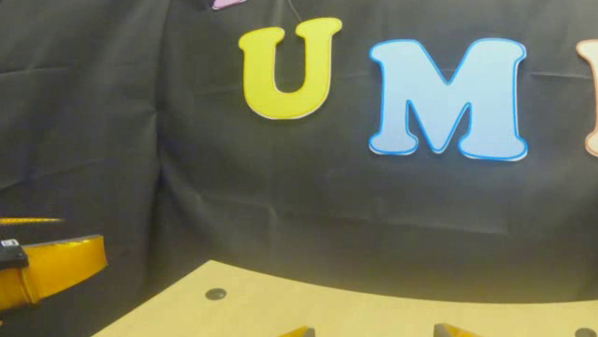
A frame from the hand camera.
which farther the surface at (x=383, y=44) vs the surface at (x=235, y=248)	the surface at (x=235, y=248)
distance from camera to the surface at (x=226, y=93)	871 mm
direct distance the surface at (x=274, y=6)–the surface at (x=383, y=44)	381 mm
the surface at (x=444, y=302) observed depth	510 mm
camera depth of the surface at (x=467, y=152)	558 mm
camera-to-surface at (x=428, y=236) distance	621 mm
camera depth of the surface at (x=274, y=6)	773 mm
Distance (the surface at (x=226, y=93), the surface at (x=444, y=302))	855 mm
